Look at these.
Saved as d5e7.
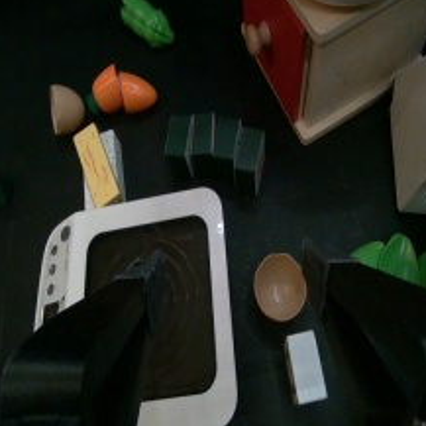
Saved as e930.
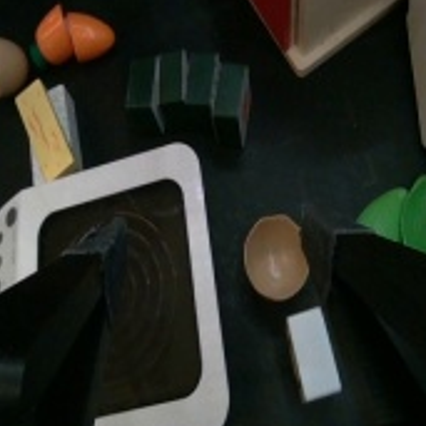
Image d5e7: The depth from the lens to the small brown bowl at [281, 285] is 0.27 m.
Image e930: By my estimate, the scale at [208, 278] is 0.26 m from the camera.
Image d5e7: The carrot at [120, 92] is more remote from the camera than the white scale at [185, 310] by 0.10 m.
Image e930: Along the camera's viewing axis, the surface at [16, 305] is 0.09 m out.
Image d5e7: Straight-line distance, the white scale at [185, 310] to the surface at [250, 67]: 0.24 m.
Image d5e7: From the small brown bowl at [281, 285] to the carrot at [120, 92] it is 0.24 m.
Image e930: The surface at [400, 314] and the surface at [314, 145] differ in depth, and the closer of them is the surface at [400, 314].
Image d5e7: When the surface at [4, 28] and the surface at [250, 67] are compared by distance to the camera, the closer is the surface at [250, 67].
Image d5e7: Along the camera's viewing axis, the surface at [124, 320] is 0.10 m out.
